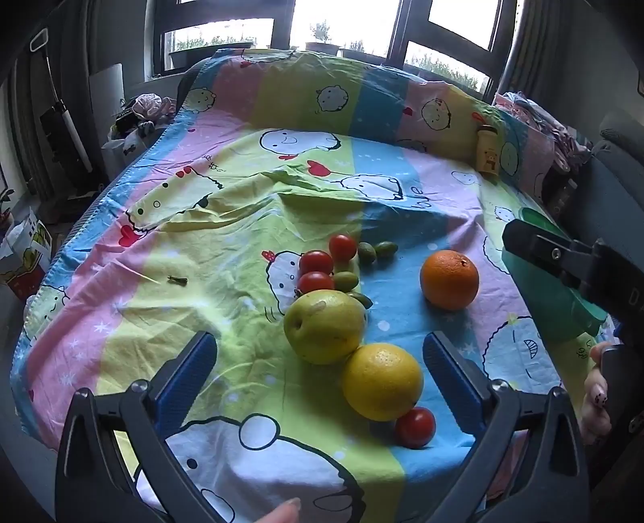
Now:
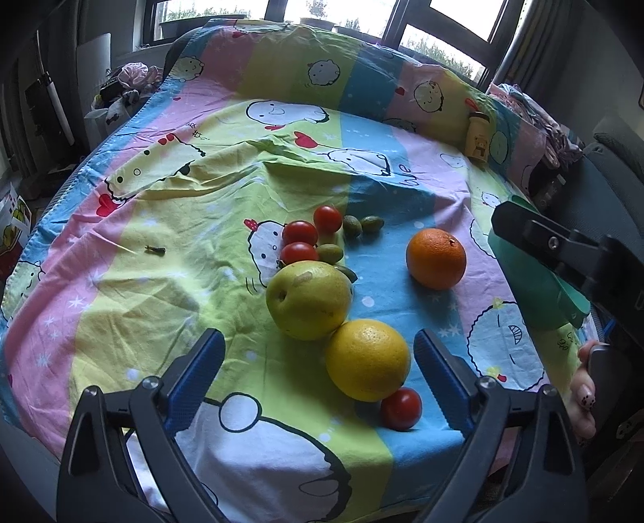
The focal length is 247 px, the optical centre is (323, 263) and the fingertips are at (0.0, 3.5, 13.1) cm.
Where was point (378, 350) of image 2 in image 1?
[390, 371]
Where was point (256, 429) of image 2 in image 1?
[274, 447]
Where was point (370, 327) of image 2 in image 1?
[383, 351]
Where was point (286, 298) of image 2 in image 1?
[302, 326]
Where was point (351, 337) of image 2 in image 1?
[364, 361]
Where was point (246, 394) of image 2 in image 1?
[265, 415]
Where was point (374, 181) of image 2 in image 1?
[387, 206]
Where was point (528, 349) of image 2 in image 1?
[544, 362]
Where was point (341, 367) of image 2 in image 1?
[355, 389]
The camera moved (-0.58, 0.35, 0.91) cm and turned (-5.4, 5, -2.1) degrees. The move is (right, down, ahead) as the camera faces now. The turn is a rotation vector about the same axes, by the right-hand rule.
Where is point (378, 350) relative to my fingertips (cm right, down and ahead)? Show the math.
Match in image 1: (390, 371)
Lens distortion: too large to triangulate
Depth ≈ 13.2 cm
Right of the camera ≈ 3.1 cm
Down from the camera ≈ 4.9 cm
Offset = (right, down, depth) − fingertips = (3.1, 4.9, 13.2) − (0.0, 3.5, 13.1) = (3.1, 1.4, 0.1) cm
Is that point where the fingertips would close? maybe
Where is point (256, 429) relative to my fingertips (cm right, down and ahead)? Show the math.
Match in image 1: (274, 447)
Lens distortion: too large to triangulate
Depth ≈ 11.1 cm
Right of the camera ≈ -3.7 cm
Down from the camera ≈ 9.2 cm
Offset = (right, down, depth) − fingertips = (-3.7, 9.2, 11.1) − (0.0, 3.5, 13.1) = (-3.7, 5.7, -2.0) cm
Is that point where the fingertips would close? no
